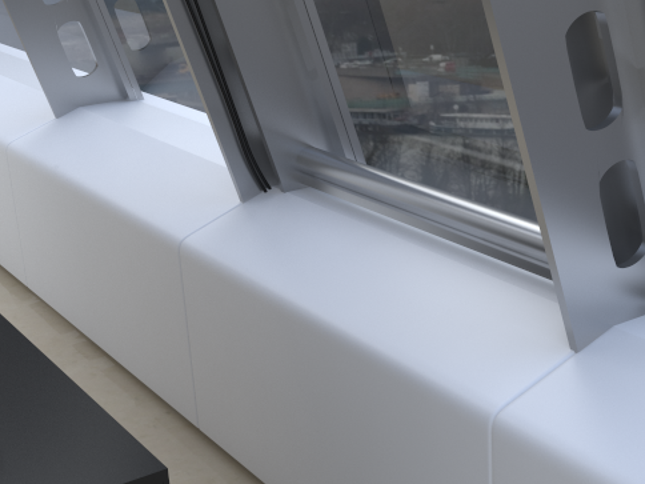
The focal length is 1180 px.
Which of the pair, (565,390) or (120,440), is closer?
(120,440)

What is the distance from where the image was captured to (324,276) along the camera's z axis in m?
2.83

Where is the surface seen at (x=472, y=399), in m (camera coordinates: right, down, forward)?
(0.29, 0.30, 2.24)

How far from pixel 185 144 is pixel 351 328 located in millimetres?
1524

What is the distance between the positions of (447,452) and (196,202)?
4.61 feet

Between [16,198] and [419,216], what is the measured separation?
2.20m

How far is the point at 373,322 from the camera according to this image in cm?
258

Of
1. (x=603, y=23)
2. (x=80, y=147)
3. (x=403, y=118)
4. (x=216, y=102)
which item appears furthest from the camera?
(x=80, y=147)

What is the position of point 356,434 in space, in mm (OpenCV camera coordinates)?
(76, 428, 2630)

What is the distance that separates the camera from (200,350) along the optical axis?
331 cm

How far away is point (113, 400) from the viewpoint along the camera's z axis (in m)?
3.81

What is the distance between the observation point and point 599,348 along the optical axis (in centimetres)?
223

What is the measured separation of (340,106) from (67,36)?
2.17m

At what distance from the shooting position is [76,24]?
15.9 ft

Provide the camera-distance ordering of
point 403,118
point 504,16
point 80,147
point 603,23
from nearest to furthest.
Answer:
1. point 504,16
2. point 603,23
3. point 403,118
4. point 80,147

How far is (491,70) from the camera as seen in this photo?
257 cm

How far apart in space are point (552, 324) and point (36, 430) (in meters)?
1.07

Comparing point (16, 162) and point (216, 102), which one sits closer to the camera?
point (216, 102)

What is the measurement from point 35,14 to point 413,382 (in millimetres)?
2682

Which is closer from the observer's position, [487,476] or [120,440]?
[120,440]

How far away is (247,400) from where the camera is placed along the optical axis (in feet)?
10.2

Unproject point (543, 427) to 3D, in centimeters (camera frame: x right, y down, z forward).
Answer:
(39, 33, 209)

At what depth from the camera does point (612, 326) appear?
7.47 feet
